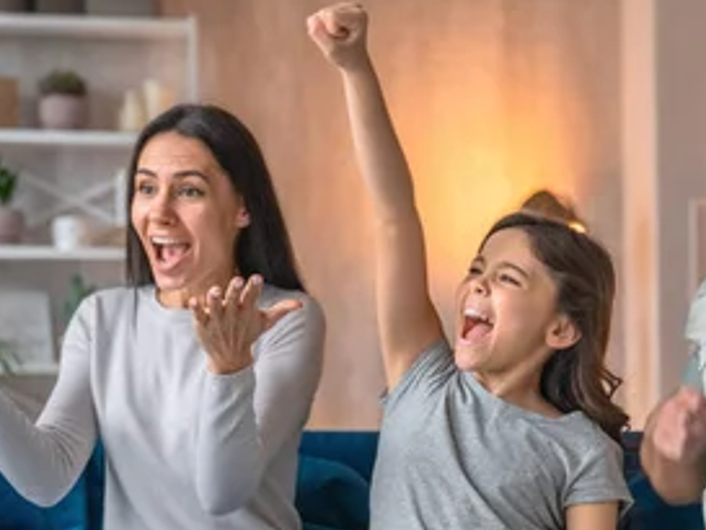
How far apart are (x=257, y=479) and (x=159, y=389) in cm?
27

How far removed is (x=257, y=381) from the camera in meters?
2.49

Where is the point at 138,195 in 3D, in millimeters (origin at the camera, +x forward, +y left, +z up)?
(2676, 282, 92)

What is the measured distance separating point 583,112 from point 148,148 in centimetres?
372

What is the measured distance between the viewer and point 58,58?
19.8ft

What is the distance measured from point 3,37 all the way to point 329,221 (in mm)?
1109

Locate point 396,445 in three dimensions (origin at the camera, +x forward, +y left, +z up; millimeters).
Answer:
(2453, -54, -222)

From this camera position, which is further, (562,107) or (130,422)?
(562,107)

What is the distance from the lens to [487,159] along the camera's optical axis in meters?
6.24

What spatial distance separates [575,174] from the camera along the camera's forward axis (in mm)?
6235

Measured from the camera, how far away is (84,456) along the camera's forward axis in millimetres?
2579

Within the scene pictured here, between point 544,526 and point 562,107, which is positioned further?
point 562,107

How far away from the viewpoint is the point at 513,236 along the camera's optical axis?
2.52 meters

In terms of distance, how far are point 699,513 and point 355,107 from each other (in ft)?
2.36

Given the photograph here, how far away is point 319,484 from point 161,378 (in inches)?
13.1

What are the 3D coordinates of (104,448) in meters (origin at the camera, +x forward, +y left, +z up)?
(2.67, 0.33, -0.24)

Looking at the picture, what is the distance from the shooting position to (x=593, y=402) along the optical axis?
8.10 ft

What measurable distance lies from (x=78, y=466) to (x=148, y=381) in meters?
0.14

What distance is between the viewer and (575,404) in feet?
8.14

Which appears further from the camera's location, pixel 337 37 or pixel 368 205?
pixel 368 205

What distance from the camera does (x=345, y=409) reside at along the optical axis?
617 cm
